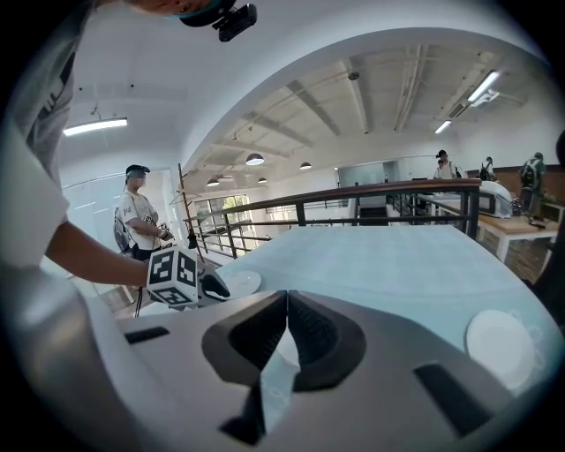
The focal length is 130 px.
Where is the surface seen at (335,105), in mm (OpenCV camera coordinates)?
(1467, -3708, 3201)

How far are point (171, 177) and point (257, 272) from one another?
148.99 inches

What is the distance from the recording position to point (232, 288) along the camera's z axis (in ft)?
1.192

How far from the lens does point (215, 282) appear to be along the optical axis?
0.294 m

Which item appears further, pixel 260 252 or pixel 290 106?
pixel 290 106

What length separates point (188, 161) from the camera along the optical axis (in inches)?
87.01

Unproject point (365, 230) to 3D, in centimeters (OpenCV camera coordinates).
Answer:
(41.4, 3.4, 65.8)

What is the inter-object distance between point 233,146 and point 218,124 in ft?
10.970

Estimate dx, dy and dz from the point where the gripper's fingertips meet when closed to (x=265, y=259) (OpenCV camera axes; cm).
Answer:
(-8.6, 9.1, 43.3)

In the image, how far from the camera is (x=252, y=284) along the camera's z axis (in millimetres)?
373

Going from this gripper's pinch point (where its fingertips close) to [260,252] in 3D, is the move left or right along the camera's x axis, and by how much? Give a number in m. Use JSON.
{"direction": "left", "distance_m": 0.119}

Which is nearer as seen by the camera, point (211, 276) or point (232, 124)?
point (211, 276)

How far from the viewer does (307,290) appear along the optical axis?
315 millimetres

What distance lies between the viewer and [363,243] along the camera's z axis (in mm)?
521

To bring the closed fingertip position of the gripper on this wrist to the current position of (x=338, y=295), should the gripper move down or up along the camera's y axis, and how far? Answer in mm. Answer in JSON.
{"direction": "down", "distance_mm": 110}

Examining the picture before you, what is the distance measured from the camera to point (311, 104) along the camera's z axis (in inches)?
121.84

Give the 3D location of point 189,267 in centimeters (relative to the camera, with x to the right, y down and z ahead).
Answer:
(-17.7, 7.7, 20.2)

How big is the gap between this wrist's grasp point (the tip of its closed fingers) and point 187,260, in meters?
0.201

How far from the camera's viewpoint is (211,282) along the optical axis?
28.8 cm

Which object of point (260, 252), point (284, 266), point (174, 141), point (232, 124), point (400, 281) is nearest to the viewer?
point (400, 281)

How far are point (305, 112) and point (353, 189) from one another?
4.258m

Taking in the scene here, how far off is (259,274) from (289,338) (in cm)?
25.6

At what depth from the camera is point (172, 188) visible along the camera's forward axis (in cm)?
266.6

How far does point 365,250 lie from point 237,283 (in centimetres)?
46.2

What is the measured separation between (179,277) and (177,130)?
432.7cm

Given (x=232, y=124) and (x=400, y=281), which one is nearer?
(x=400, y=281)

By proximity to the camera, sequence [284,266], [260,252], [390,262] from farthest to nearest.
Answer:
[260,252]
[284,266]
[390,262]
